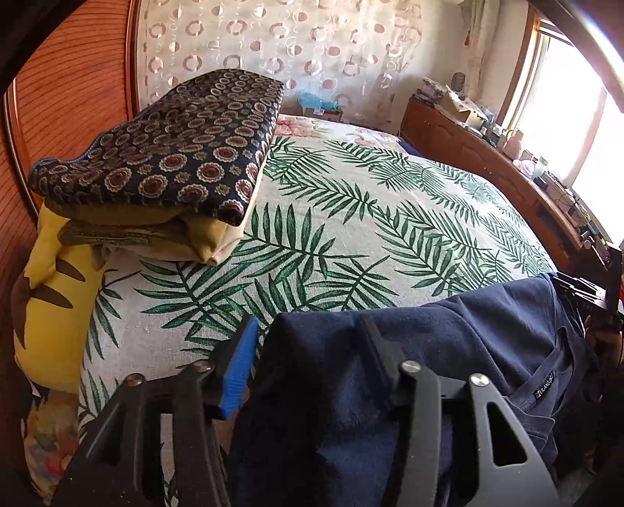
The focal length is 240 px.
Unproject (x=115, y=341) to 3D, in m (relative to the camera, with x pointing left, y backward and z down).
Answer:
(0.123, -0.114, 0.051)

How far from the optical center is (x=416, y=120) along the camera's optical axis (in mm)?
1685

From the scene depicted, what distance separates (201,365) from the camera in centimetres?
7.5

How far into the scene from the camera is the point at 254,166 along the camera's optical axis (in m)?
0.144

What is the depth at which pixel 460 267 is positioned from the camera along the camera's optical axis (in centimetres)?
21.1

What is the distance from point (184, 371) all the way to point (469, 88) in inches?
96.77

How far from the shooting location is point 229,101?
195 mm

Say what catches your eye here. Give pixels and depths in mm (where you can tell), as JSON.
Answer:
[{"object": "leafy bed cover", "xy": [332, 218], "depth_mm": 220}, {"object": "window", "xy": [577, 117]}]

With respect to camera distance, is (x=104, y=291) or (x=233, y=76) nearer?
(x=104, y=291)

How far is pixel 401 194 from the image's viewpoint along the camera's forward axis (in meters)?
0.277

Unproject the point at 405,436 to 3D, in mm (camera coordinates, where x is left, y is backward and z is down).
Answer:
(-26, -47, 45)

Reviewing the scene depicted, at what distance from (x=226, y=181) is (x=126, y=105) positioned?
1.121 metres

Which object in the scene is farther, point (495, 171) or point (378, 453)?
point (495, 171)

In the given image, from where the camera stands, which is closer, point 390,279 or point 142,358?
point 142,358

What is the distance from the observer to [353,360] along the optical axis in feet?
0.361

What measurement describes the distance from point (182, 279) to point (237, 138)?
0.105 metres

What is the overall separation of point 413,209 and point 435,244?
0.184 feet

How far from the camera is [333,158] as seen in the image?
306 millimetres
